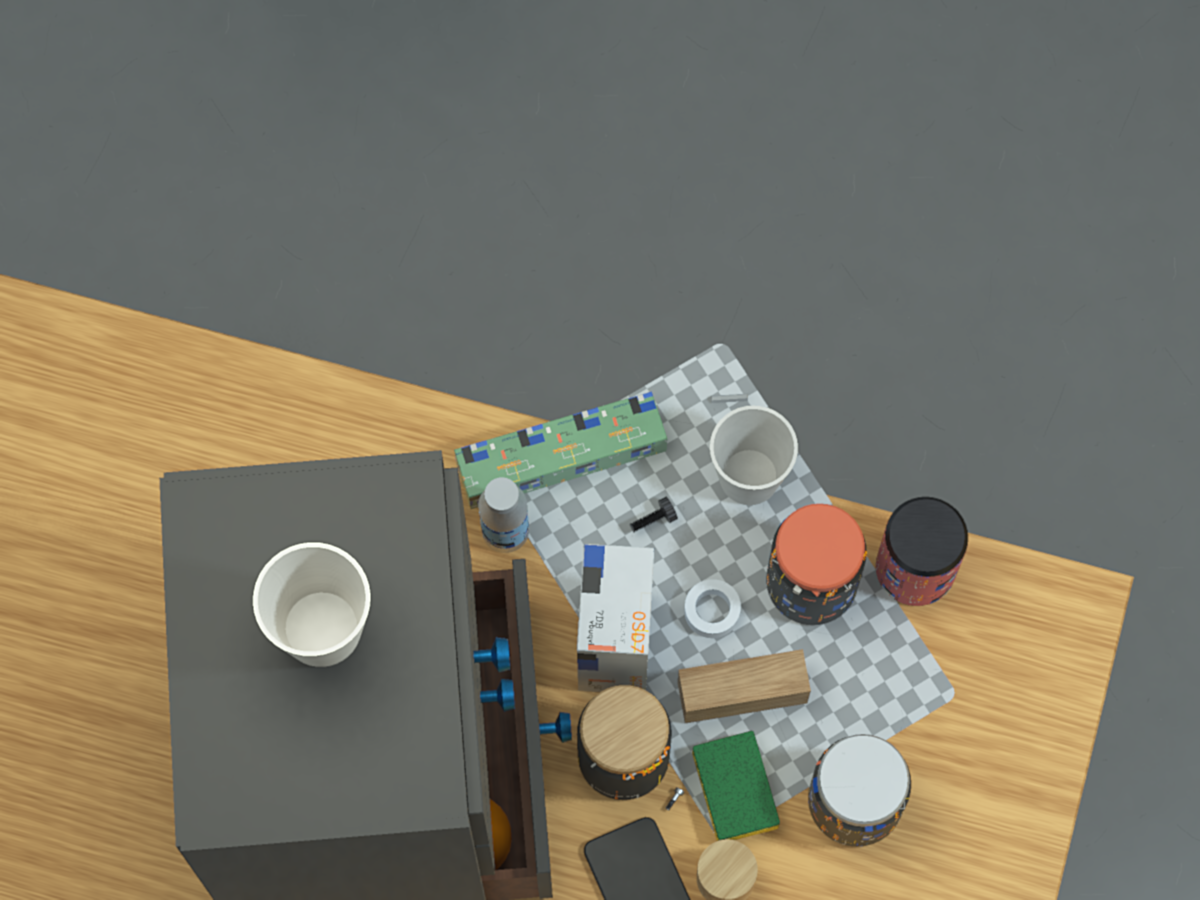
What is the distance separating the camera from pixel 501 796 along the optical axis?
2856 mm

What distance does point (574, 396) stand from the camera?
3.726 metres

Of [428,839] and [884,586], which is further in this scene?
[884,586]

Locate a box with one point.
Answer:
[614,617]

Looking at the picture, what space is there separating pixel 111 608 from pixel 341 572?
0.557 m

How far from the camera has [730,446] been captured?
9.629ft

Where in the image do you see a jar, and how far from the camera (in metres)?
(816, 564), 2.800 metres

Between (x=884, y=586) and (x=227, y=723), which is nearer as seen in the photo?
(x=227, y=723)

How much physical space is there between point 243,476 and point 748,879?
2.023 ft

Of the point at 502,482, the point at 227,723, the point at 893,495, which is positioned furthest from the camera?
the point at 893,495

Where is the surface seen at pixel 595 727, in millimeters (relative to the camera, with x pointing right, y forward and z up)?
(-4, 2764, -240)

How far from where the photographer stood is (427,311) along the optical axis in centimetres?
375.8

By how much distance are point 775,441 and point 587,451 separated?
172 millimetres

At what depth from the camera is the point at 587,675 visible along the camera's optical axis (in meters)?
2.834

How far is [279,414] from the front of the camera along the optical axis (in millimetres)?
2975

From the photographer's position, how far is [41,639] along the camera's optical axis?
9.548ft

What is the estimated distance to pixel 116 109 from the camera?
12.583ft

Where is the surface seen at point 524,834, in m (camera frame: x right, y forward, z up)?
(-0.065, 2.740, -0.329)

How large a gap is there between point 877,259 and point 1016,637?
0.954m
